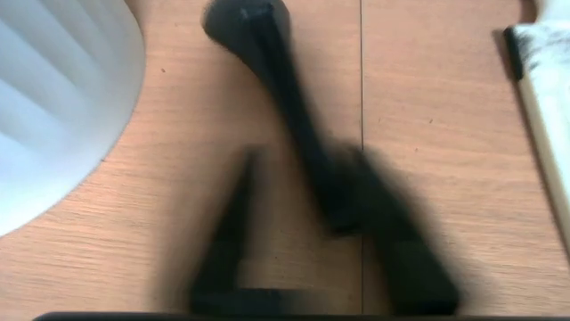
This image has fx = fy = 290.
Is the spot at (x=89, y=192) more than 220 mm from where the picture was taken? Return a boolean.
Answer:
false
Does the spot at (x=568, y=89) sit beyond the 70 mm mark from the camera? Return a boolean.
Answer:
true
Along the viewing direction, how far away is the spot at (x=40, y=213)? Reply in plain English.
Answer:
Close to 126 mm.
